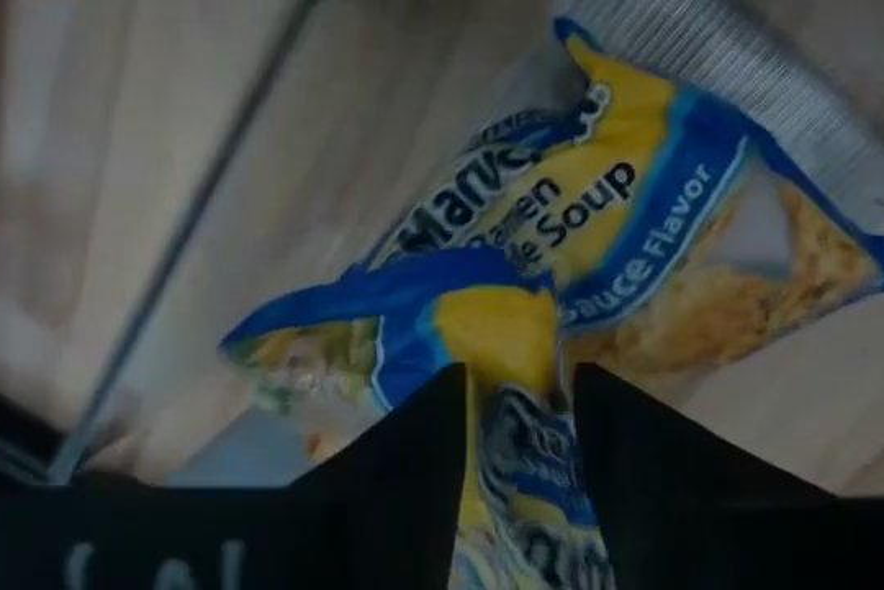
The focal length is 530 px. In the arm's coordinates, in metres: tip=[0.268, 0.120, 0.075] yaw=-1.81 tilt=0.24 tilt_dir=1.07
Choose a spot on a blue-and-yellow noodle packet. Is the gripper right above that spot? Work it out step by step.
Blue-and-yellow noodle packet: pixel (518, 417)
Going straight down, the gripper lands at: (530, 391)
Offset right in the image ≈ -0.001 m
Offset up in the image ≈ -0.002 m
Image right, in the arm's axes = (cos(yaw), sin(yaw)) = (cos(-1.81), sin(-1.81)) = (-0.237, -0.972)
Image up, in the arm's axes = (-sin(yaw), cos(yaw)) = (0.972, -0.237)
Move = offset right · image right + offset up · image up = -0.001 · (-0.237, -0.972) + (-0.002) · (0.972, -0.237) = (-0.002, 0.001) m
New position = tip + move = (0.268, 0.120) + (-0.002, 0.001) = (0.266, 0.121) m
Length of the move = √((-0.002)² + 0.001²) = 0.002 m
Lined up (within 0.02 m)? 0.002 < 0.02, so yes
